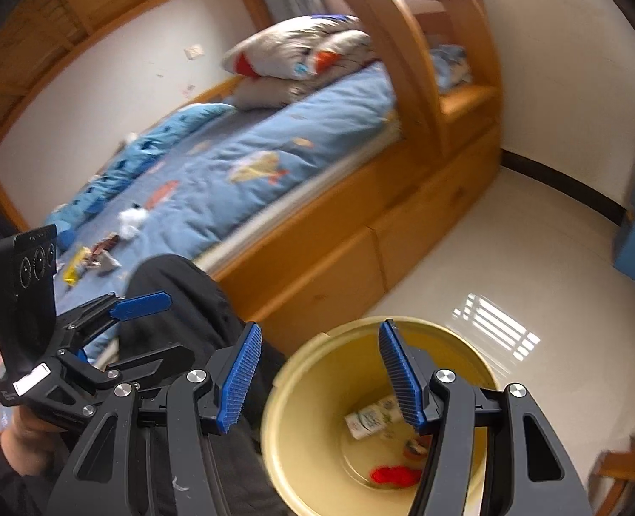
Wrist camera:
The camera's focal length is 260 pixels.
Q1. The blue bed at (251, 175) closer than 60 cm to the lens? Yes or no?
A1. Yes.

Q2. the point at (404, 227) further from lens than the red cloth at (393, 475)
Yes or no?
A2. Yes.

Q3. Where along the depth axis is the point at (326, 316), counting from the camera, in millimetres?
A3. 550 mm or so.

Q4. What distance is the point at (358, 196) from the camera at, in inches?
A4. Looks like 18.3 in.

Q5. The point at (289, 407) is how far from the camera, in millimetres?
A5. It's 310 mm away.

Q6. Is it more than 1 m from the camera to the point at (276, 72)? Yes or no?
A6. No.

